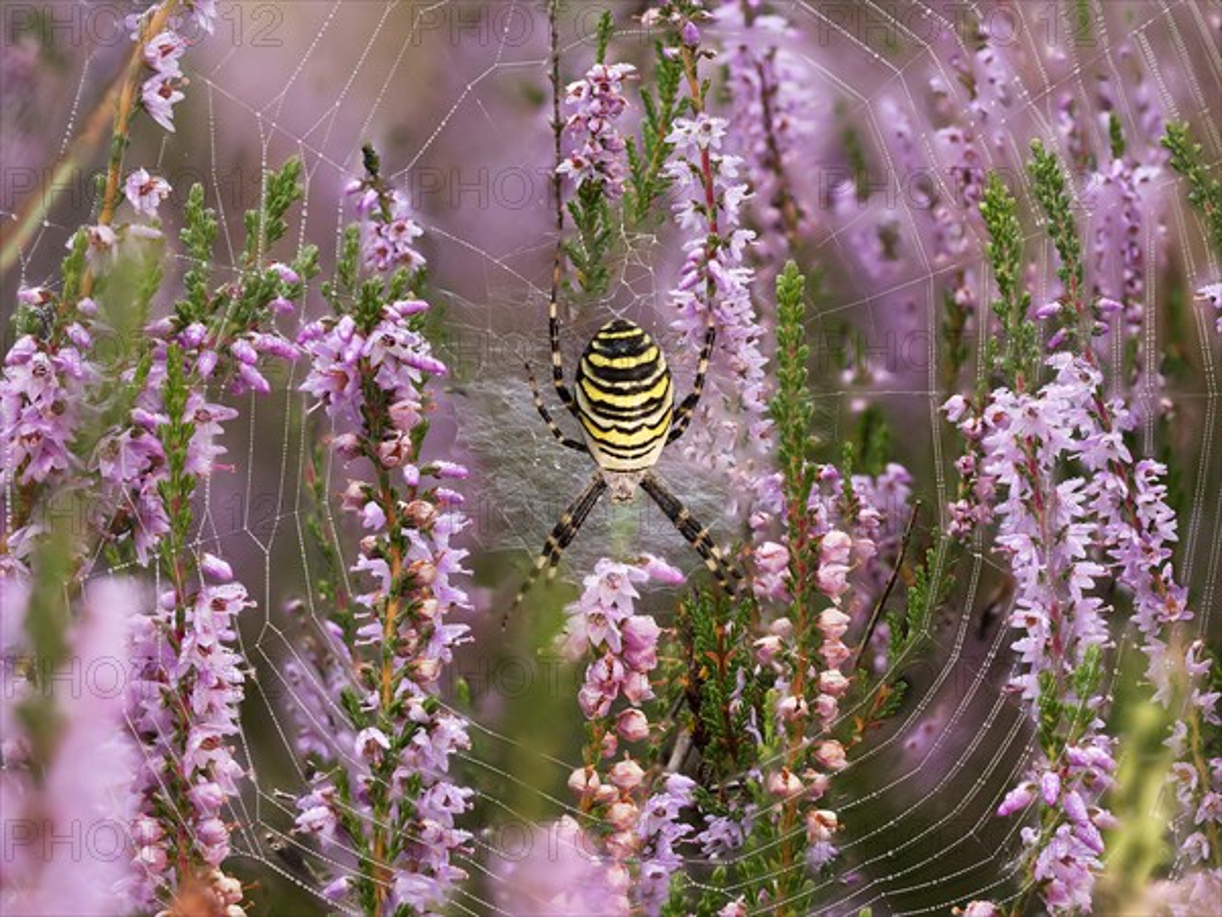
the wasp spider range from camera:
8.0 inches
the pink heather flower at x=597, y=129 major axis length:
0.4 inches
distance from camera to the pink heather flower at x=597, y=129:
8.3 inches
